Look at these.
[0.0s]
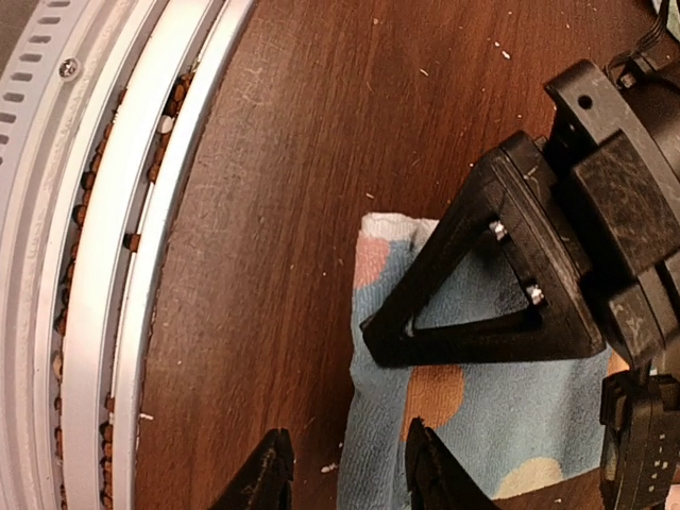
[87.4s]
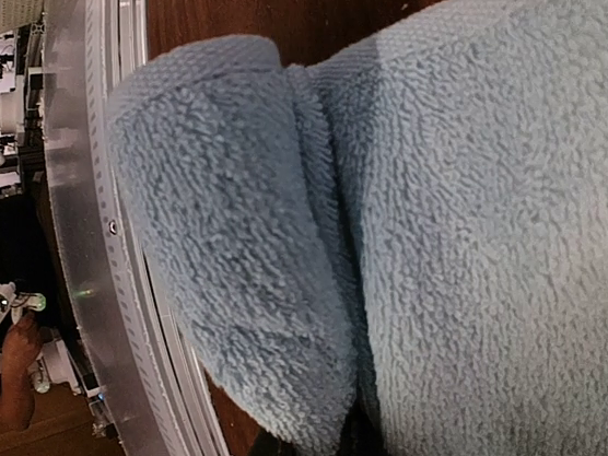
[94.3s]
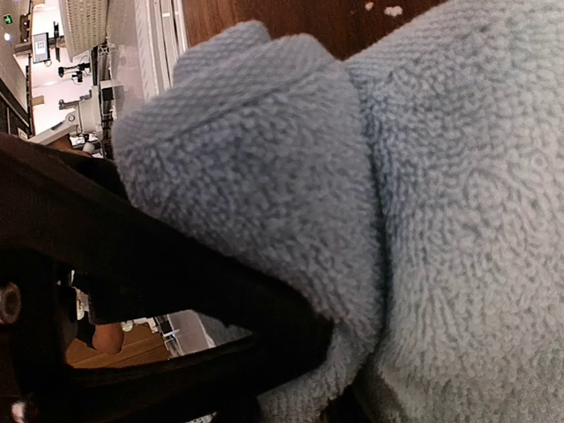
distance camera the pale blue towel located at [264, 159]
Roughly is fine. 5 centimetres.
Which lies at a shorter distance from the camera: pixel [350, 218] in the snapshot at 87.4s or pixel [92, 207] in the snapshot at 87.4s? Pixel [350, 218] in the snapshot at 87.4s.
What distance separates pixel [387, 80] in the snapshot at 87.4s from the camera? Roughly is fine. 6 centimetres.
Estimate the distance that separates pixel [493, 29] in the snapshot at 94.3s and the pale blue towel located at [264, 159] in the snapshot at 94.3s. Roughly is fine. 5 centimetres.
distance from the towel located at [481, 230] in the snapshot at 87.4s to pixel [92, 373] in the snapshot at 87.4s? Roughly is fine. 72 centimetres.
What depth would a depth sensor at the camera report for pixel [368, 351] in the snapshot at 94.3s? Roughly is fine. 6 centimetres.
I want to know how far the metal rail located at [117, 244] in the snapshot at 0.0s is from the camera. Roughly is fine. 13 centimetres.
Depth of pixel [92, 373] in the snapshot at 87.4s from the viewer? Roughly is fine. 57 centimetres.
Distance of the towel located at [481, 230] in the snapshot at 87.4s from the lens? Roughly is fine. 6 centimetres.
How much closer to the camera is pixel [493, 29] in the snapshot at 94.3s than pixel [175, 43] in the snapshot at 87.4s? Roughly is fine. 11 centimetres.
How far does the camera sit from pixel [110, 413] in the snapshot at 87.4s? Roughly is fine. 57 centimetres.
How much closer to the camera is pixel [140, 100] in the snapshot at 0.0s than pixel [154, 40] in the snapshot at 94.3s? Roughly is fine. 6 centimetres.
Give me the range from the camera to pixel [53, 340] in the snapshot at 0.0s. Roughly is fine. 12 centimetres.
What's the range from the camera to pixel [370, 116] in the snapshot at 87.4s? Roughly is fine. 7 centimetres.
